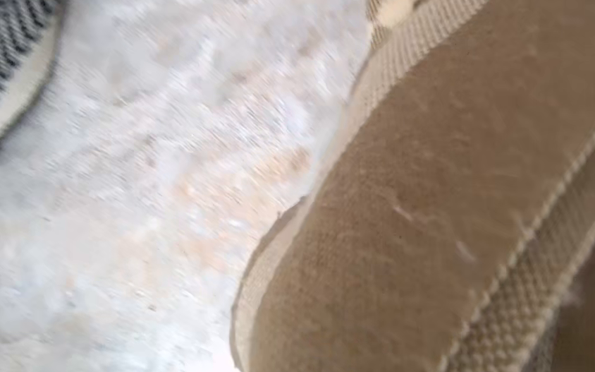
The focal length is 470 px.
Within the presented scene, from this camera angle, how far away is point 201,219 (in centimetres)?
29.8

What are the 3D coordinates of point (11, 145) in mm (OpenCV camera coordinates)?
(-201, -30, 372)

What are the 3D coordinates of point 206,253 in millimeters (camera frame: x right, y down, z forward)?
(-51, 36, 295)

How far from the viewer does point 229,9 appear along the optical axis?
0.294m

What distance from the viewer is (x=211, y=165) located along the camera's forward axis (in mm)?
296

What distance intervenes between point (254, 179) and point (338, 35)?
91 mm

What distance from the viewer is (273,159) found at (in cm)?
27.7

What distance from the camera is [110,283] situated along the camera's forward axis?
1.071 ft

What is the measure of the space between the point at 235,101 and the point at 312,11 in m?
0.068

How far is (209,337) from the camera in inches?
11.51

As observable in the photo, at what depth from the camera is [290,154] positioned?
27.3 cm

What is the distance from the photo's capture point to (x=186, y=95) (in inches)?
12.04

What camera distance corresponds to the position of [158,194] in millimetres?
312

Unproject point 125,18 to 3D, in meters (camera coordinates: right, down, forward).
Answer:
(-0.113, -0.106, 0.331)
